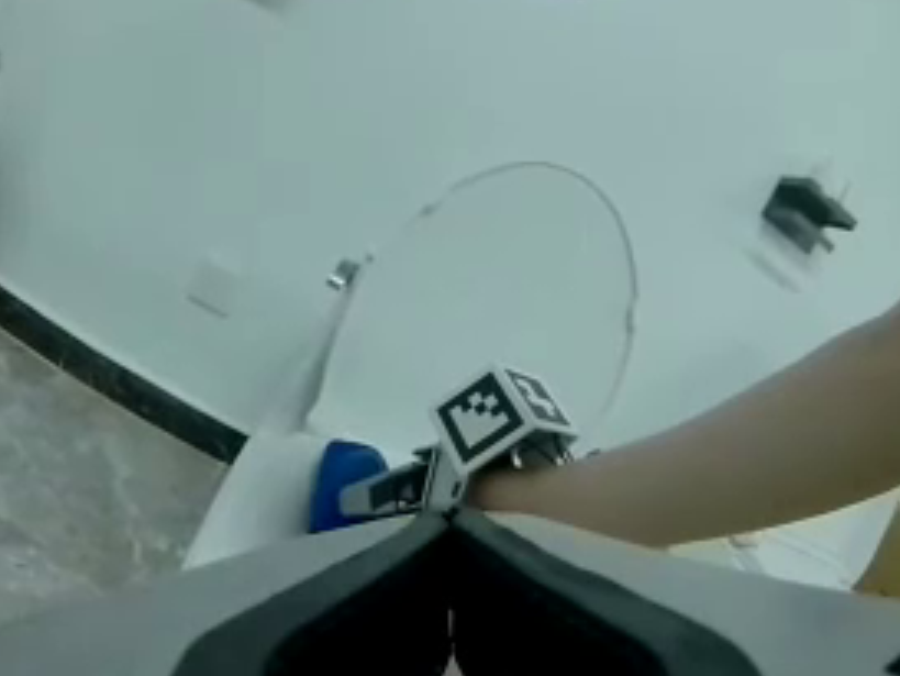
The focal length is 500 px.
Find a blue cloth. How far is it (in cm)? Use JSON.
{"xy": [344, 463], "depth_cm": 44.4}
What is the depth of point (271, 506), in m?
0.40
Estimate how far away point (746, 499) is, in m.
0.24
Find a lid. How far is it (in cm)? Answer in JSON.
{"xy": [515, 268], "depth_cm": 59.9}
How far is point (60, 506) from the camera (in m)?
0.66
